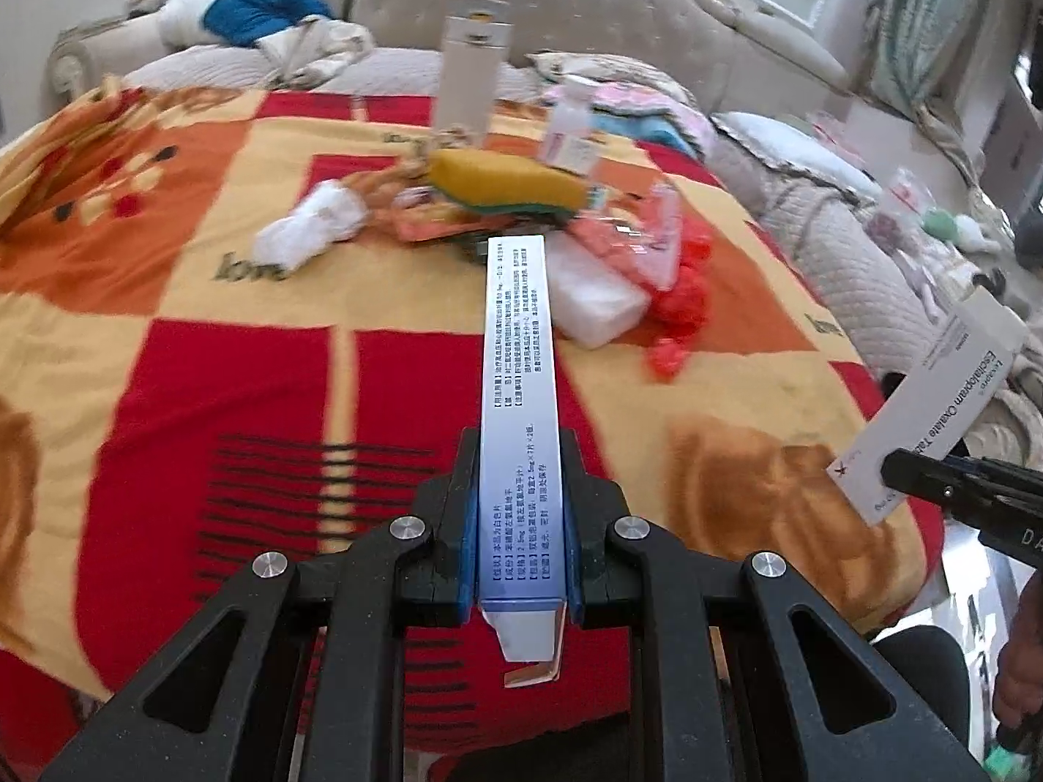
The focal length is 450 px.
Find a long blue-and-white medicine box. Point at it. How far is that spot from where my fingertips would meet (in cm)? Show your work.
Where the fingertips would meet: pixel (515, 453), depth ≈ 13.1 cm
Long blue-and-white medicine box: pixel (520, 385), depth ≈ 11.3 cm
Ahead = object depth - fingertip depth = 11.3 - 13.1 = -1.8 cm
Right of the fingertips ≈ 0.1 cm
Down from the fingertips ≈ -2.2 cm
Distance = √(ahead² + right² + down²) = √((-1.8)² + 0.1² + (-2.2)²) = 2.8 cm
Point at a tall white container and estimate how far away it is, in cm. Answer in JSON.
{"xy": [468, 78], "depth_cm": 38.7}
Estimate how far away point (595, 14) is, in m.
1.286
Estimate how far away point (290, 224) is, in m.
0.258
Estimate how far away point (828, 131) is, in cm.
137.0
